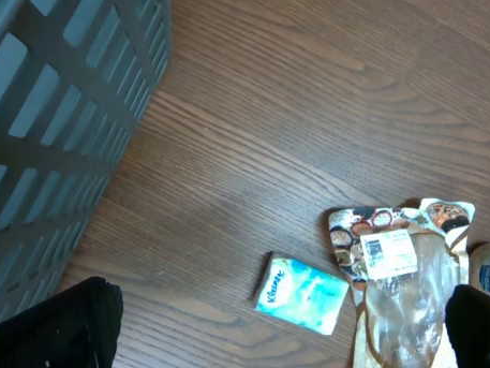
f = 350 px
(1) What sign is the grey basket at pixel (54, 46)'s horizontal offset from centre if leftward counts as positive, positive or negative?
Solution: Positive.
(2) A crop window starts centred on the image; to move it farther from the grey basket at pixel (54, 46), should it slide left or right?
Solution: Right.
